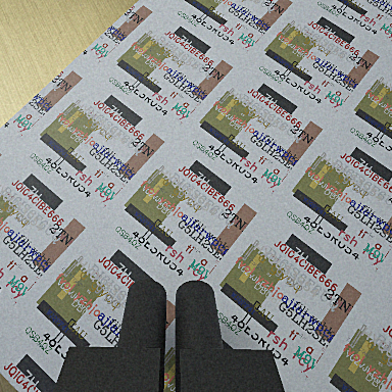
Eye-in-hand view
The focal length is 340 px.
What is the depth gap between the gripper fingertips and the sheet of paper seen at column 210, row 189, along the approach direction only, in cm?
4.0 centimetres
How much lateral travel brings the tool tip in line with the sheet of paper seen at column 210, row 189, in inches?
right 0.7 inches
